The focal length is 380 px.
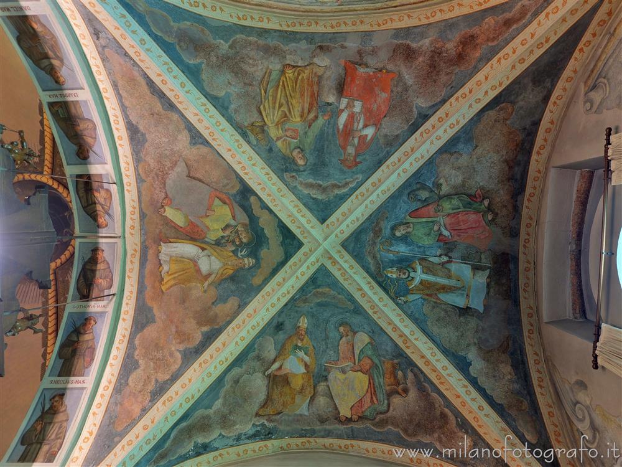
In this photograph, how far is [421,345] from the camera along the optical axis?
20.7 ft

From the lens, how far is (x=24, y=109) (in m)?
5.00

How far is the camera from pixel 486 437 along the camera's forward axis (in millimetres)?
5785

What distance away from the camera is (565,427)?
5.39m

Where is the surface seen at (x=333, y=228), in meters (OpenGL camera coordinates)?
(0.39, 0.08, -6.46)

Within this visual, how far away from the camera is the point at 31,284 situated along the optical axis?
5.19 metres

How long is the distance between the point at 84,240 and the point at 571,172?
24.1 feet

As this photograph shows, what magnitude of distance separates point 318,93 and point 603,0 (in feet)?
12.0

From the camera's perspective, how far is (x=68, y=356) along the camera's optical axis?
5.64 meters

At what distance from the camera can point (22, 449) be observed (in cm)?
518

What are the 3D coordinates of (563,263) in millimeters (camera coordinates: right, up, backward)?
(3738, -437, -5598)

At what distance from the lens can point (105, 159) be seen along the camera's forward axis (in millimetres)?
5828

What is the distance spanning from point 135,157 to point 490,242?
5.86 metres

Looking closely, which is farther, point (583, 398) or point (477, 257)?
point (477, 257)

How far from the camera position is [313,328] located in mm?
6652

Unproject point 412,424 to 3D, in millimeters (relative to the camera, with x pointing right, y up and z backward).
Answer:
(1659, -3129, -6215)

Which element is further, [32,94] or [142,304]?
[142,304]

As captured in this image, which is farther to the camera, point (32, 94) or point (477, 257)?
point (477, 257)

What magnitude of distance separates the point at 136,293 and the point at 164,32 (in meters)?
4.00

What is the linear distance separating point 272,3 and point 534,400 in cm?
701

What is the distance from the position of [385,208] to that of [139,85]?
424 cm
